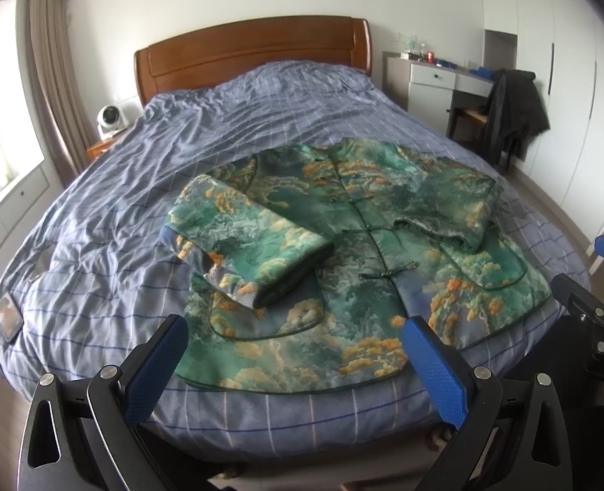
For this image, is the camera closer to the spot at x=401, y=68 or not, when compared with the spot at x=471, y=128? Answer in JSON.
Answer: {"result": true}
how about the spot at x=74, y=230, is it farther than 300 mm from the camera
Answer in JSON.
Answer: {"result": true}
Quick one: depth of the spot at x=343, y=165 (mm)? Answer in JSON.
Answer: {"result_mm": 573}
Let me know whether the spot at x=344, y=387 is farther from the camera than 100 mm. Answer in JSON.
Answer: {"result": true}
